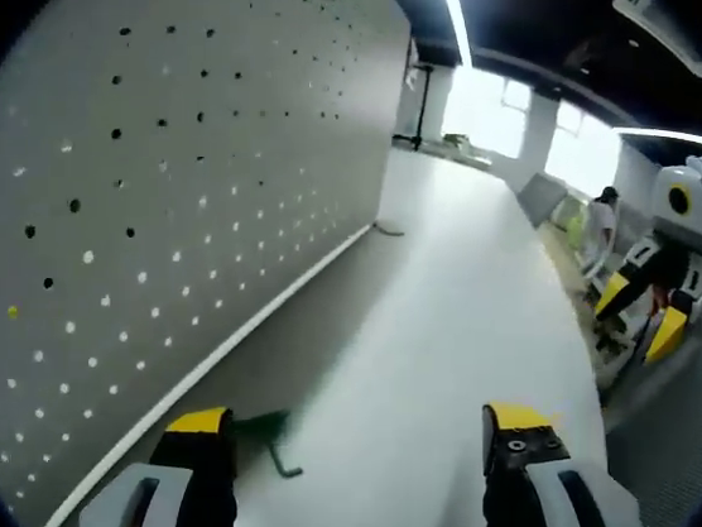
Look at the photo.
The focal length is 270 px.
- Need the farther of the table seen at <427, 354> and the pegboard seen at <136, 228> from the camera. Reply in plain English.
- The table is deeper.
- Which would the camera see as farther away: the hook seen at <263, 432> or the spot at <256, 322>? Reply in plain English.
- Looks like the spot at <256, 322>.
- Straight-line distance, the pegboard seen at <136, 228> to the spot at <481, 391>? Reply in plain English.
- Somewhere around 271mm.
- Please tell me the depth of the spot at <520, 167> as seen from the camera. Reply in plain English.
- Approximately 4217mm.
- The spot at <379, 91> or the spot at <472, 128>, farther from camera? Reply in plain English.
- The spot at <472, 128> is the farther one.
